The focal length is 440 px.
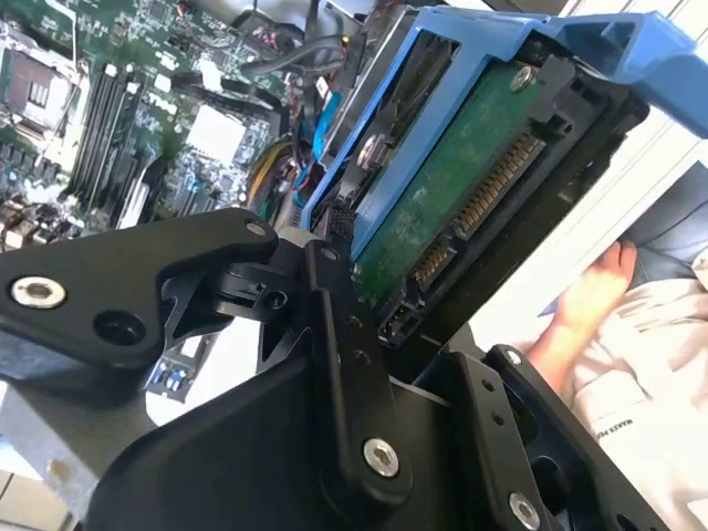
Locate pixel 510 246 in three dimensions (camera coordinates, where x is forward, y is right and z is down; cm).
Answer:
(9.3, 3.4, -0.4)

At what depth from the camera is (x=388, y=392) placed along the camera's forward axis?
0.077 metres

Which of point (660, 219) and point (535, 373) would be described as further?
point (660, 219)

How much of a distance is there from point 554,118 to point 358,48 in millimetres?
146

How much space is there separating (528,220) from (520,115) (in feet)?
0.072

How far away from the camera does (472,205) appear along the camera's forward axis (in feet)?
0.319

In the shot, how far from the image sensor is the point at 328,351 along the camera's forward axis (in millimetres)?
79

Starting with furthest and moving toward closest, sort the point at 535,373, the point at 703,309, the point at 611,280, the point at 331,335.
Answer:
1. the point at 703,309
2. the point at 611,280
3. the point at 535,373
4. the point at 331,335

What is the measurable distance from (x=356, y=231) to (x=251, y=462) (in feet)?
0.286

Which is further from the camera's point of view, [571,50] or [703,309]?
[703,309]

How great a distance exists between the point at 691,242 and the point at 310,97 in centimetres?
69.0

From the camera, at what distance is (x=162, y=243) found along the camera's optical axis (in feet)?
0.281

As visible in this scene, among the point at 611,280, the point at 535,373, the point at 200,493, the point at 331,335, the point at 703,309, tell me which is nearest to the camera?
the point at 200,493

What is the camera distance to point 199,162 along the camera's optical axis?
1.426ft

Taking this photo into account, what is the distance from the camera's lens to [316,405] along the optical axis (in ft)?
0.243

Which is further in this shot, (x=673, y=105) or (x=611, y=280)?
(x=611, y=280)

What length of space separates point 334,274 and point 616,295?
64.3cm

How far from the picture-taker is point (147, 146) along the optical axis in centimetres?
42.4

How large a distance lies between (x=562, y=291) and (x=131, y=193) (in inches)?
19.82

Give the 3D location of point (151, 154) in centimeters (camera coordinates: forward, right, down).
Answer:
(42.6, -19.8, -10.8)

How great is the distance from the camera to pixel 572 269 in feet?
1.769

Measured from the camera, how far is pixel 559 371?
673mm

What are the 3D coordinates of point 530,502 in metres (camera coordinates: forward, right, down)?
(0.070, 0.029, 0.039)
